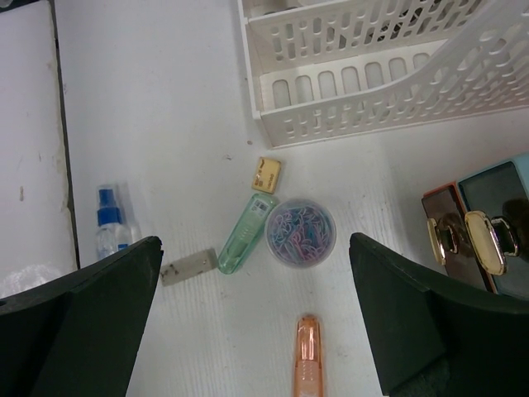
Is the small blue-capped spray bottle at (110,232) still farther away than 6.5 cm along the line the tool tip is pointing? yep
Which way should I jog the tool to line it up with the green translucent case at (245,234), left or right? Easy: left.
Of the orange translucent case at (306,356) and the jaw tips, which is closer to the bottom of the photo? The orange translucent case at (306,356) is nearer the bottom of the photo than the jaw tips.
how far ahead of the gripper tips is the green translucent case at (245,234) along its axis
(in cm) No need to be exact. It's 10 cm.
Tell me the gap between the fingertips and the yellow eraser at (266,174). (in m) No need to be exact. 0.18 m.
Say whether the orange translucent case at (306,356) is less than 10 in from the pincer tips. yep
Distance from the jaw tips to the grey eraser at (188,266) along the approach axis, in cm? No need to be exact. 8 cm in the pointing direction.
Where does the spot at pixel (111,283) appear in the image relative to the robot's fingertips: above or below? In the image, the spot at pixel (111,283) is below the robot's fingertips.
